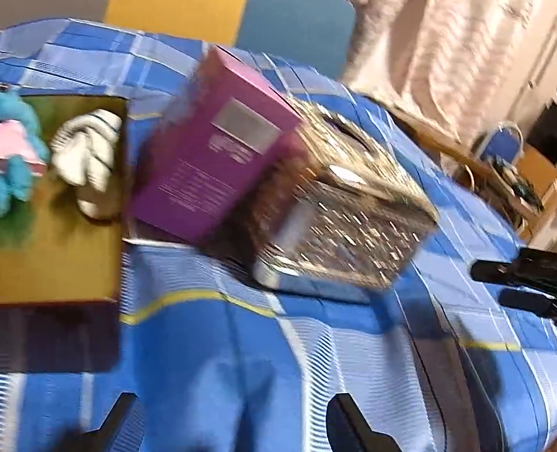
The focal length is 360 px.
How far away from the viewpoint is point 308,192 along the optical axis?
20.6 centimetres

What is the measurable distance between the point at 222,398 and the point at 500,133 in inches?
88.42

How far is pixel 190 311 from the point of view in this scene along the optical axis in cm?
19.2

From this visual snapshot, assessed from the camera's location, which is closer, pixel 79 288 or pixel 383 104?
pixel 79 288

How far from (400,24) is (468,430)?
1.456 meters

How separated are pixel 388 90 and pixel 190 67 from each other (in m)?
0.889

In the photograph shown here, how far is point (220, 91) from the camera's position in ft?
0.627

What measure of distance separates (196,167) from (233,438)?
0.512 ft

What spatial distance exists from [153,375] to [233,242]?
0.125m

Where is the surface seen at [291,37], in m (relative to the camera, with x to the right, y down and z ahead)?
(0.058, -0.604, 1.028)

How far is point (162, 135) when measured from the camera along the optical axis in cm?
23.5

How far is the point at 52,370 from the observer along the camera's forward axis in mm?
139

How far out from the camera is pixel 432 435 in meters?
0.198

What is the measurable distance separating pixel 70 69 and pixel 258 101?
1.735 ft

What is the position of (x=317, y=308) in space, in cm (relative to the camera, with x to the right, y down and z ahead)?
(2.8, 5.7, 24.9)

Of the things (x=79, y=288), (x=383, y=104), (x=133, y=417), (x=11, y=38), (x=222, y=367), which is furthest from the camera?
(x=383, y=104)

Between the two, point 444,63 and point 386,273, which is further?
point 444,63

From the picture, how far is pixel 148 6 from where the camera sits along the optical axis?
83.5 cm

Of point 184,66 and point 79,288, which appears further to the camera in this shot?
point 184,66

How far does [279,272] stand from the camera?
9.35 inches

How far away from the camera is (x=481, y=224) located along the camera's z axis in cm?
66.8

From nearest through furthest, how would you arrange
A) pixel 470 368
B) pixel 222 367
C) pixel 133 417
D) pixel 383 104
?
pixel 133 417
pixel 222 367
pixel 470 368
pixel 383 104

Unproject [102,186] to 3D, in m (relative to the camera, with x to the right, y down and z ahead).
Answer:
(-0.125, -0.033, 0.239)
